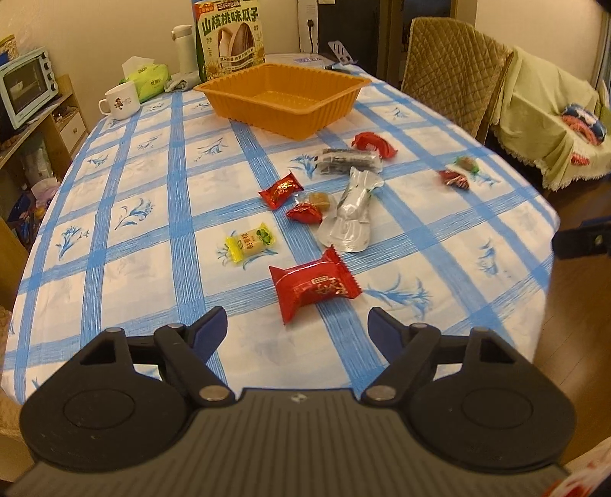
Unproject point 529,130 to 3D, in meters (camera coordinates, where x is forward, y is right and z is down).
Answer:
(1.313, 1.544, -0.740)

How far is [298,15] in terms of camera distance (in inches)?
43.45

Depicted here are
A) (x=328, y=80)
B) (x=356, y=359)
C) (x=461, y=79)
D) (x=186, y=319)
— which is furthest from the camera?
(x=461, y=79)

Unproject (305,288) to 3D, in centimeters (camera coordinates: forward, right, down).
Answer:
(21.8, 0.6, 3.5)

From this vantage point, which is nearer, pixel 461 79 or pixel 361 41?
pixel 461 79

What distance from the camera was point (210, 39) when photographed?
550 millimetres

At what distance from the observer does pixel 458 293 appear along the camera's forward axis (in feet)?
0.774

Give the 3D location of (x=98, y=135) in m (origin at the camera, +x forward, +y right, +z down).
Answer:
(0.541, -0.493, -0.261)

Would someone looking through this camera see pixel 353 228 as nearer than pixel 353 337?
No

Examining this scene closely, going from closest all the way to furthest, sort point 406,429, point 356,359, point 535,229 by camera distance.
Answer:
point 406,429 → point 356,359 → point 535,229

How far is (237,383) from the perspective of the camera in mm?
194

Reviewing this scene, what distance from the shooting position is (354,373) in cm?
19.7

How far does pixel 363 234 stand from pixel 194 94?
0.614 metres

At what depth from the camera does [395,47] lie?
91.95 inches

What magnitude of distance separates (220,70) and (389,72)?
2653 millimetres

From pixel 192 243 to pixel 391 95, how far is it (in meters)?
0.545

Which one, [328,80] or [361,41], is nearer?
[328,80]

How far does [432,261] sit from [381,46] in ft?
9.983

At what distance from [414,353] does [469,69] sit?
1032mm

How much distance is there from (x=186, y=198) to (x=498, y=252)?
0.382 m

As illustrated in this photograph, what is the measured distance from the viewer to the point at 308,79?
1.719ft

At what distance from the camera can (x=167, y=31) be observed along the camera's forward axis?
38.91 inches

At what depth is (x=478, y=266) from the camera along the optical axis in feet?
0.835
